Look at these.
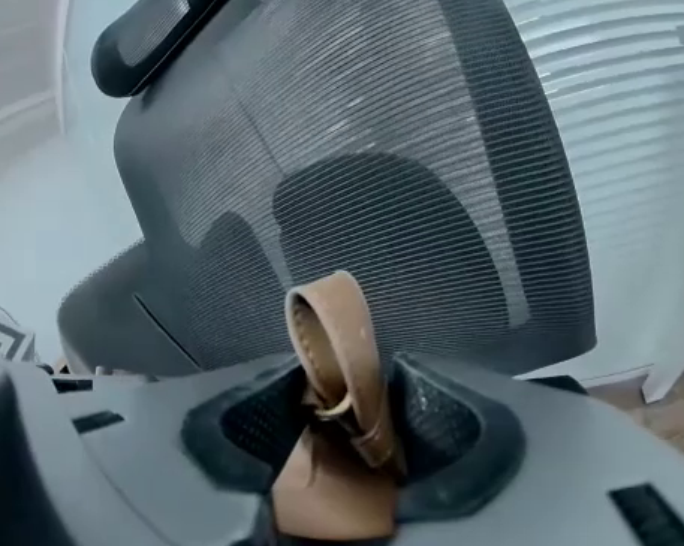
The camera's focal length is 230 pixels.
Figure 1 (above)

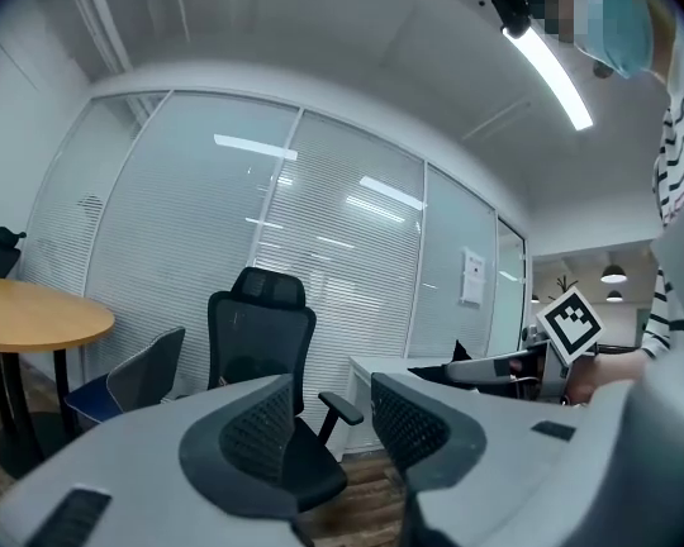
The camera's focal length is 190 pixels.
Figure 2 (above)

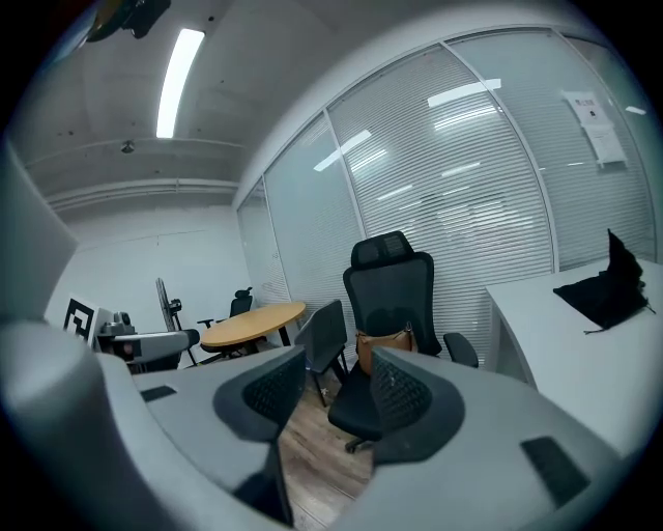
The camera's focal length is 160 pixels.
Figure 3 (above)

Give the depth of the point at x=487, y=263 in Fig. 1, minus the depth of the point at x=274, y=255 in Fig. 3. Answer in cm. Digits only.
-169.6

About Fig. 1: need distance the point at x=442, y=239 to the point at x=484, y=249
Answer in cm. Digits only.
2.9

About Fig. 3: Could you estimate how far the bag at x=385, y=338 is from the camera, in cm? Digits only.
73.3

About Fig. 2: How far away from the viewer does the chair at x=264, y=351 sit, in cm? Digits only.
82.1

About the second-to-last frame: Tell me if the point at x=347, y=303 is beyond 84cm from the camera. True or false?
True.

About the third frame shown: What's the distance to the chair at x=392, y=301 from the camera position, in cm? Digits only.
84.4

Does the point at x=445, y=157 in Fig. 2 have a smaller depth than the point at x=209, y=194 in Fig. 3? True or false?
True.

